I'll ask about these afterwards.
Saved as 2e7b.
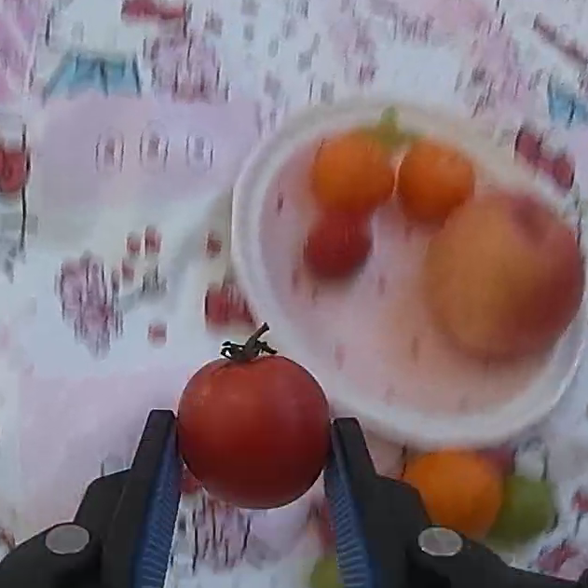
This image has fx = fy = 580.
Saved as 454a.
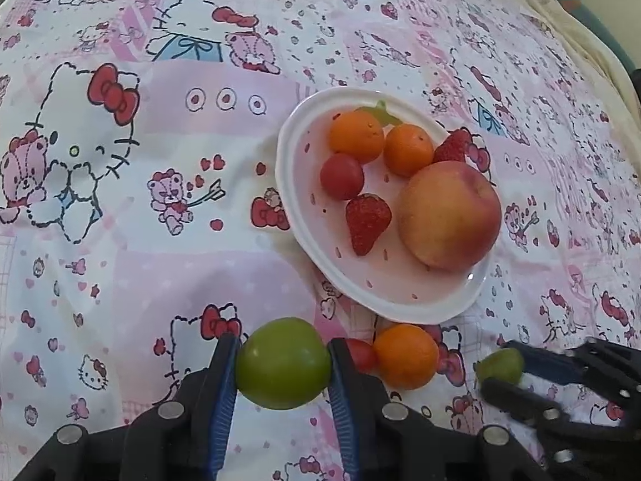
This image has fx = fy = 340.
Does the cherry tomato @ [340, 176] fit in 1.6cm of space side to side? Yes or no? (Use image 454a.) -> no
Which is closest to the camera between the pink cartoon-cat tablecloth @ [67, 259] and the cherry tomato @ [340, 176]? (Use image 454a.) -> the pink cartoon-cat tablecloth
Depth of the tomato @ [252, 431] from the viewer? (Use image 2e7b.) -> 10.7cm
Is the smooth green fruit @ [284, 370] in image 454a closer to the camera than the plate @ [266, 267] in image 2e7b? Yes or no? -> yes
